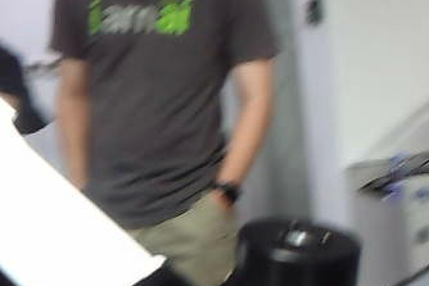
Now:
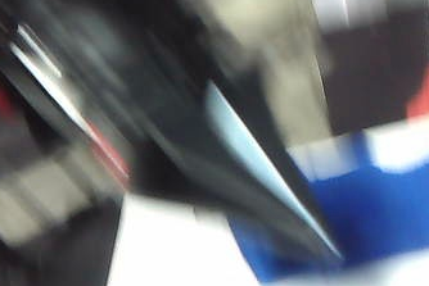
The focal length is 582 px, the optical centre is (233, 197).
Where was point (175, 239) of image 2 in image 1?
out of view
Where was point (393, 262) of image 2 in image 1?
out of view
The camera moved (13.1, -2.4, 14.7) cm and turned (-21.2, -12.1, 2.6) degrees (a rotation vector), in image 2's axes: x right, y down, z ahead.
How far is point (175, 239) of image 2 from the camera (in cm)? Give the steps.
In image 1: out of view, so can't triangulate
Estimated depth ~ 58.8 cm
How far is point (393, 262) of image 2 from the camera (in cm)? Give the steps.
In image 1: out of view, so can't triangulate
Estimated depth ~ 47.2 cm
